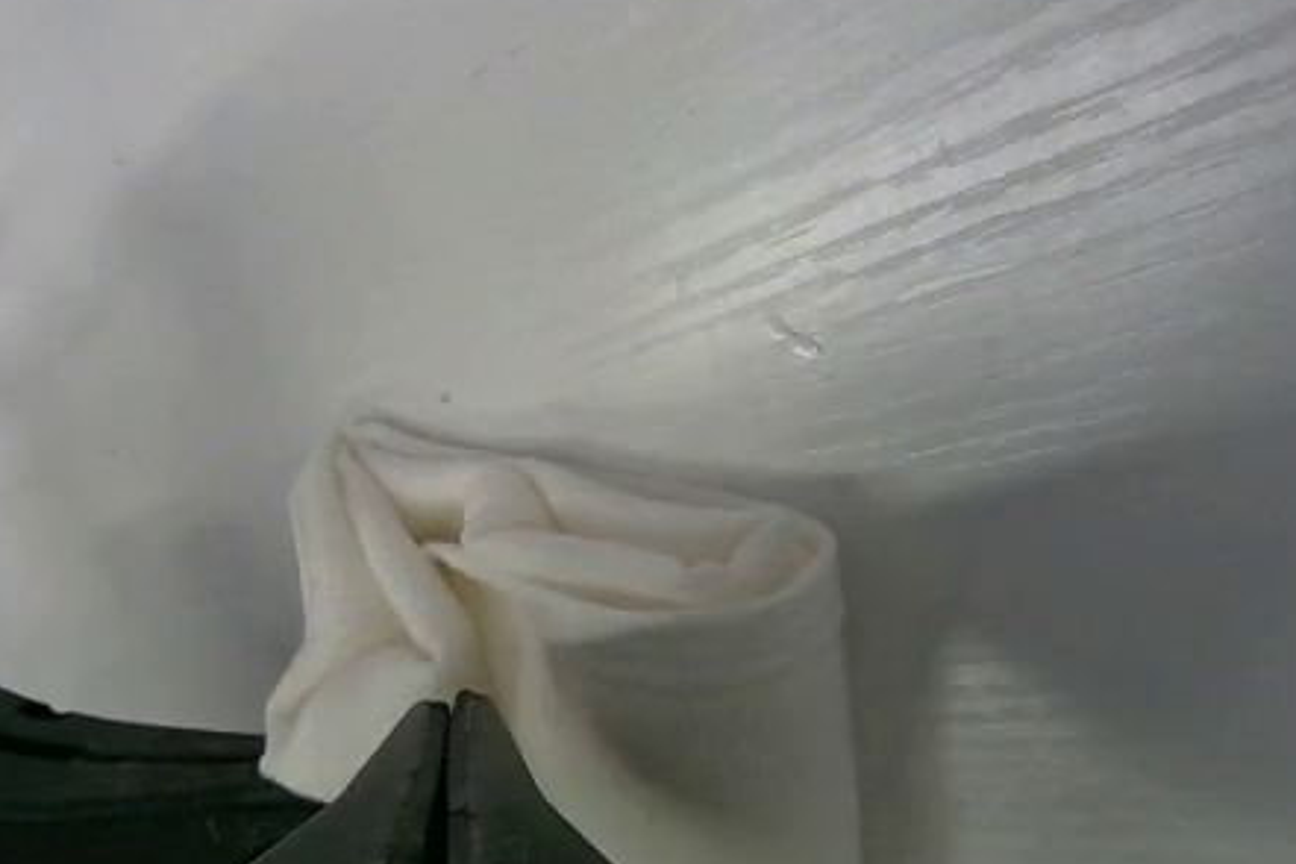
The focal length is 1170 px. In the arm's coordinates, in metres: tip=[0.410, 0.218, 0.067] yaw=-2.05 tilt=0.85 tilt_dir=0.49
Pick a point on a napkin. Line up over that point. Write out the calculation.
Napkin: at (650, 656)
Going straight down, the gripper lands at: (510, 692)
Gap right in the image ~ 0.021 m
Gap up in the image ~ 0.012 m
Image right, in the arm's axes = (cos(yaw), sin(yaw)) = (cos(-2.05), sin(-2.05)) = (-0.461, -0.887)
Image up, in the arm's axes = (-sin(yaw), cos(yaw)) = (0.887, -0.461)
Move = gap right * image right + gap up * image up = 0.021 * (-0.461, -0.887) + 0.012 * (0.887, -0.461) = (0.001, -0.024) m
New position = tip + move = (0.410, 0.218) + (0.001, -0.024) = (0.411, 0.194) m
Distance to move = sqrt(0.001**2 + (-0.024)**2) = 0.024 m
Lined up before the move (within 0.02 m)? 0.024 >= 0.02, so no
